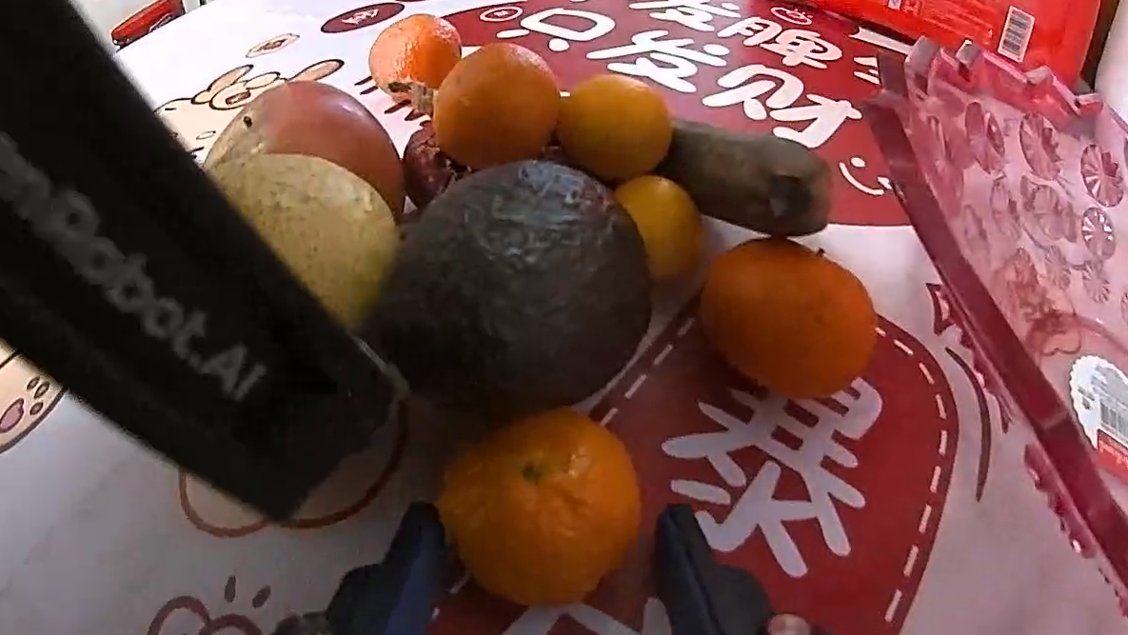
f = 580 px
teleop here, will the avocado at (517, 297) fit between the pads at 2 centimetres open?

No

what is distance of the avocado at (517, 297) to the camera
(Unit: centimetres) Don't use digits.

Ten centimetres

